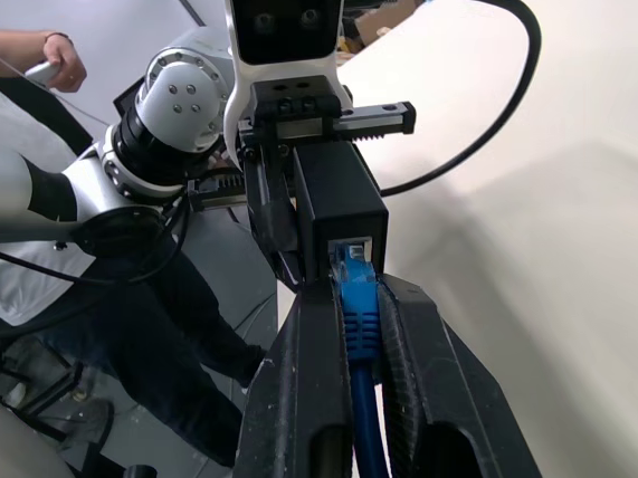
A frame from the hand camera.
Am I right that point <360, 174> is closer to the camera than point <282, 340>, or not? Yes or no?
no
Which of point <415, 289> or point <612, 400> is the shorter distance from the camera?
point <415, 289>
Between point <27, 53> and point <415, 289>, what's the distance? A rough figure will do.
41 in
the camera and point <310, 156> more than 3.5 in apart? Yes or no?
yes
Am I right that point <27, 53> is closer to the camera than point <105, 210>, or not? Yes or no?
no
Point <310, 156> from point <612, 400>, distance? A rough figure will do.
6 in
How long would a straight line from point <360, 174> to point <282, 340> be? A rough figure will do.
3 in
